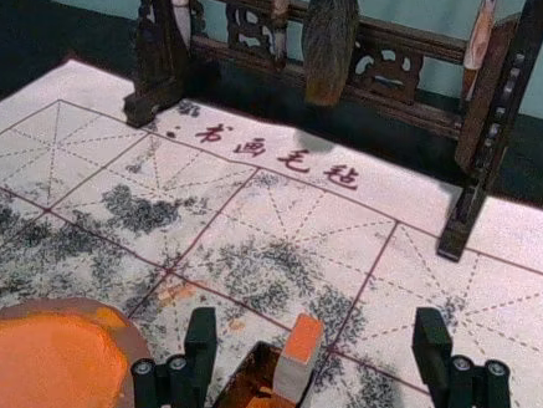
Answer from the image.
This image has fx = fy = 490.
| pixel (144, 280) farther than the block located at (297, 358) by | 0.122 m. |
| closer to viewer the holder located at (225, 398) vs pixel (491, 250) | The holder located at (225, 398). |
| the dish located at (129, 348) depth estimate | 0.229 m. |
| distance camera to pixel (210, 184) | 0.332 m. |
